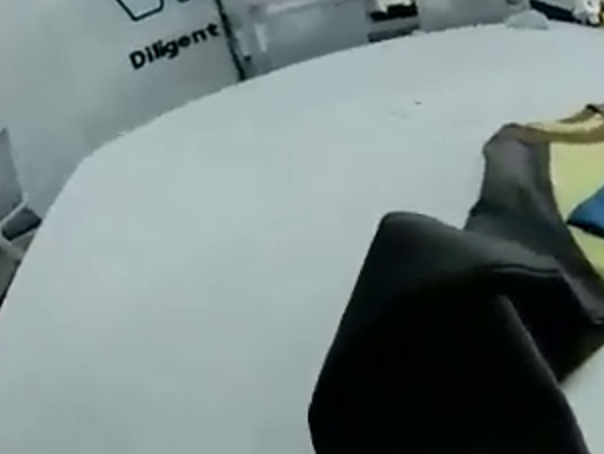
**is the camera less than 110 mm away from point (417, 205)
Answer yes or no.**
No

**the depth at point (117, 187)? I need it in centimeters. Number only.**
52.6

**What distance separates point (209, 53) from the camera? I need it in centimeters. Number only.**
241.2

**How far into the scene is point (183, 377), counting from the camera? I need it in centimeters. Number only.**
19.1

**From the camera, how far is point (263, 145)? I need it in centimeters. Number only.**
45.7

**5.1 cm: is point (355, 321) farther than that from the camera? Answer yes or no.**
Yes

